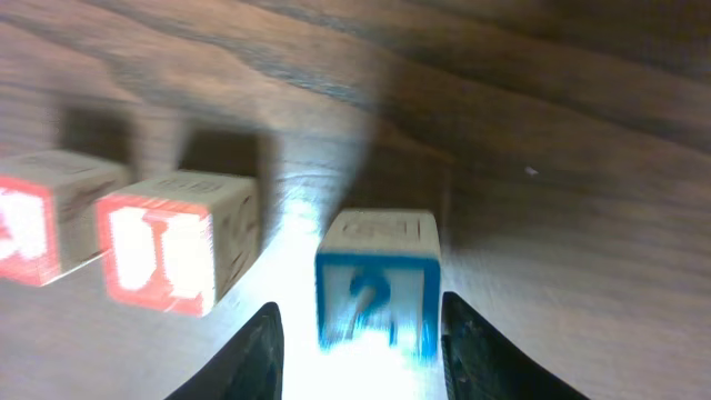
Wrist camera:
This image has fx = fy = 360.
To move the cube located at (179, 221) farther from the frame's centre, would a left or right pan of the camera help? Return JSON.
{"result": "right"}
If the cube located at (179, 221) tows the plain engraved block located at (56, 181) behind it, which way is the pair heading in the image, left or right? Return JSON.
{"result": "right"}
